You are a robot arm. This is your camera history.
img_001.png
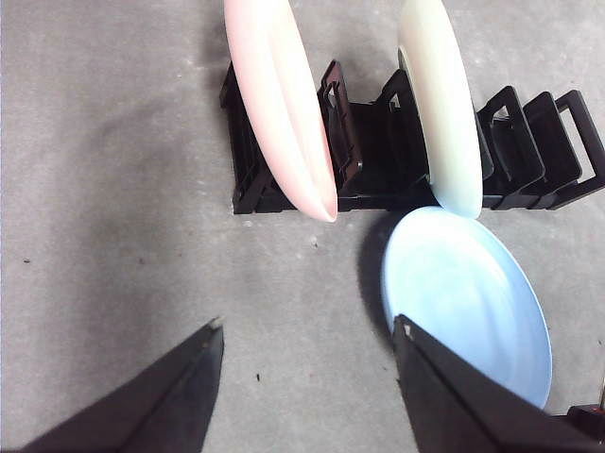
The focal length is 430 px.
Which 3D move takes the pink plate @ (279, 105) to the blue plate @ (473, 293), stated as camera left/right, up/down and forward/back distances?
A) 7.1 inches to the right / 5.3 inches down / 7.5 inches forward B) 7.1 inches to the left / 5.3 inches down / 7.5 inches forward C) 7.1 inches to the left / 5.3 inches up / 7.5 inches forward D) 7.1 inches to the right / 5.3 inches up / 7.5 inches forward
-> A) 7.1 inches to the right / 5.3 inches down / 7.5 inches forward
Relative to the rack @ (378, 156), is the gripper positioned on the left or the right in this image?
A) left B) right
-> A) left
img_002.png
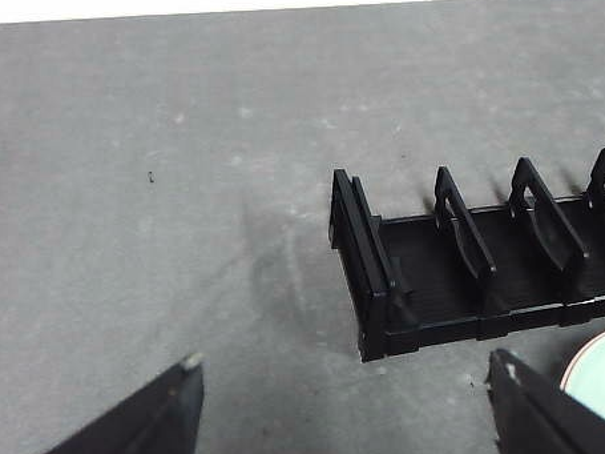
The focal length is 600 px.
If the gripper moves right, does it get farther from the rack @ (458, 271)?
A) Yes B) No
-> B) No
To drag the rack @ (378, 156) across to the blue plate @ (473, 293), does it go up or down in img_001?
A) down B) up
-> A) down
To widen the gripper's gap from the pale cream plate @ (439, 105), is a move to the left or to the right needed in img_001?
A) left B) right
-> A) left
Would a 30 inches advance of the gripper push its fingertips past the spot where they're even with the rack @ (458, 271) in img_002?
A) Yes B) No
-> A) Yes
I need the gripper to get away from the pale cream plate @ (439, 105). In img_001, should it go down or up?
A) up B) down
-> B) down
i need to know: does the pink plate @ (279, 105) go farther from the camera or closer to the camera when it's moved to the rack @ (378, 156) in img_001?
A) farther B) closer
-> A) farther
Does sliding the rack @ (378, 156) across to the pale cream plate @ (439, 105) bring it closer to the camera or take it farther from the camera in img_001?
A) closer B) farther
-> A) closer
